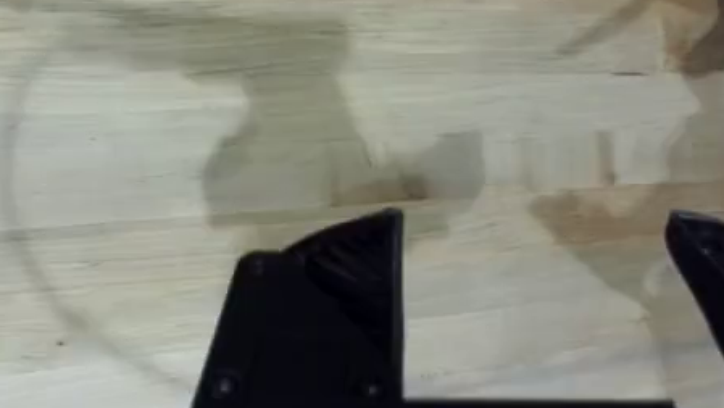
Need depth of pixel (13, 362) from the camera. Roughly is fine. Spell it out.
Answer: Thirty-nine centimetres
Tell me the distance between the camera and pixel (474, 247). Roughly is fine. Spell it out.
Answer: Forty-five centimetres
Pixel (460, 62) from pixel (203, 212), distance? Roughly is fine. Spell it out.
Answer: Twenty-one centimetres
in the picture how much farther away pixel (707, 171) is than pixel (460, 62)
Roughly is fine. Spell it out.
Answer: Seven centimetres
distance camera pixel (173, 362)
Roughly is fine. Spell it out.
Answer: Forty-one centimetres
